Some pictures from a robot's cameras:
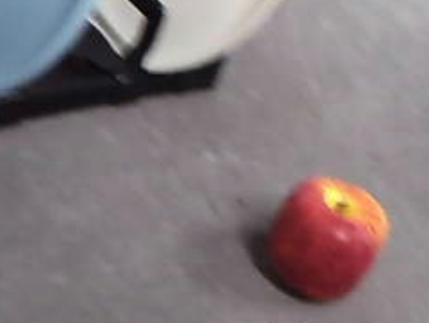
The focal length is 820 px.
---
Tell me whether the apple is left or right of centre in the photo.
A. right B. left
A
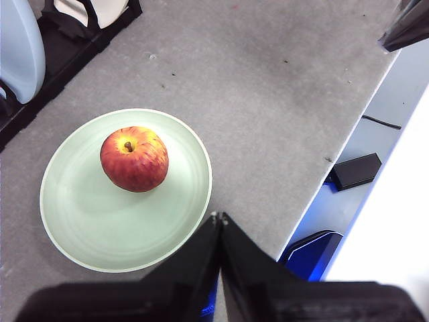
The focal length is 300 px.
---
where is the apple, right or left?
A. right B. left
B
